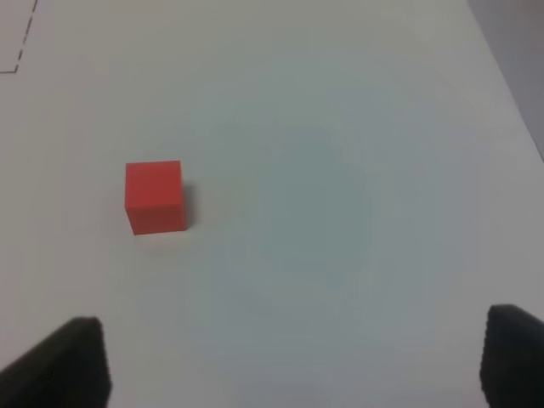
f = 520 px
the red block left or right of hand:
left
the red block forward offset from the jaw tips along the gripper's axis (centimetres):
25.7
